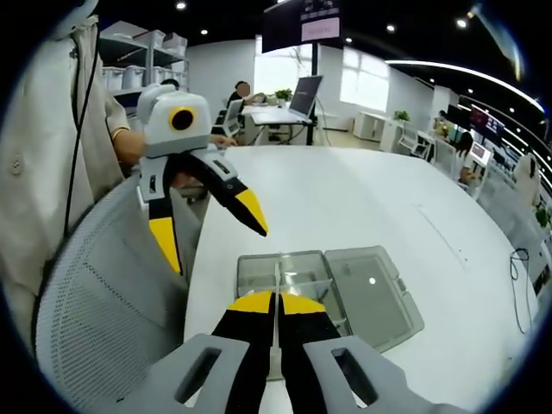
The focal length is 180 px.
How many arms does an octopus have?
Eight arms
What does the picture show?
A fisheye view of an office shows two grippers with yellow-tipped black fingers at a white table, where a clear compartment box lies open, with people and desks in the background.
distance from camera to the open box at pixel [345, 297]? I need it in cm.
20.3 cm
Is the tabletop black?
No, the tabletop is white.
